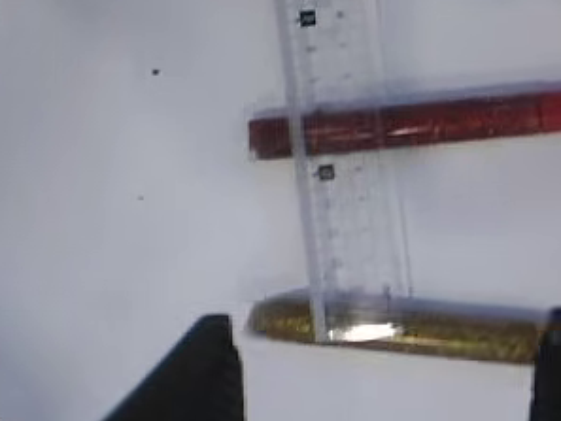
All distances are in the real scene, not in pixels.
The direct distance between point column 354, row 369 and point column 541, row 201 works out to 88 mm.
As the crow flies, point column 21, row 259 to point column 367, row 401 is 134 mm.
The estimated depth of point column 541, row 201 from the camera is 302 mm.
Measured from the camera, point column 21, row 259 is 351 mm away.
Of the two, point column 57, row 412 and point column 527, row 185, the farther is point column 57, row 412.
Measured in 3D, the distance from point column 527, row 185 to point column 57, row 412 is 189 mm.
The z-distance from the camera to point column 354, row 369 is 327 mm.
